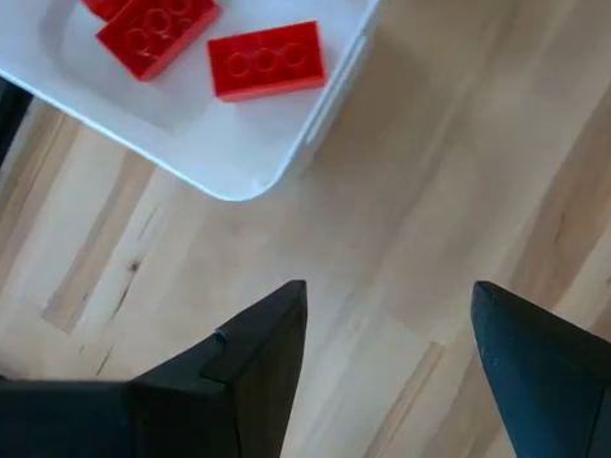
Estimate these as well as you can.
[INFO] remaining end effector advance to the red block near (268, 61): 0.16 metres
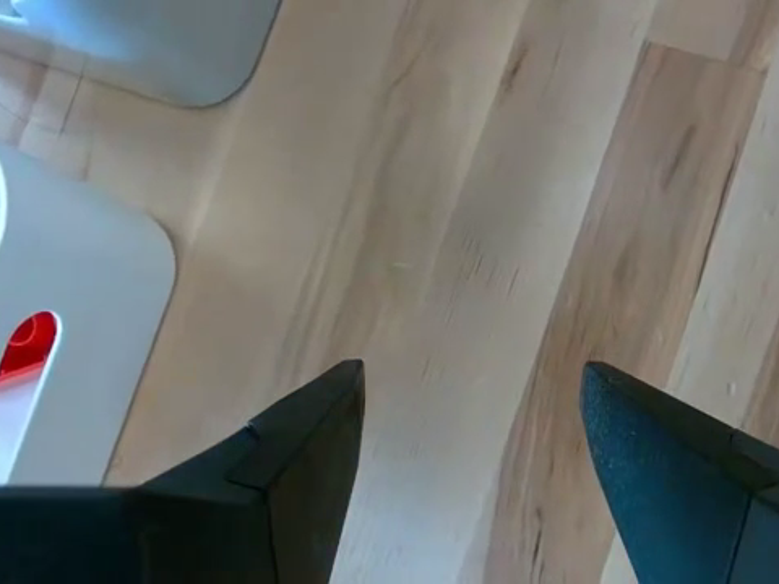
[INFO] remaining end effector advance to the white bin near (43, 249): 0.03 metres
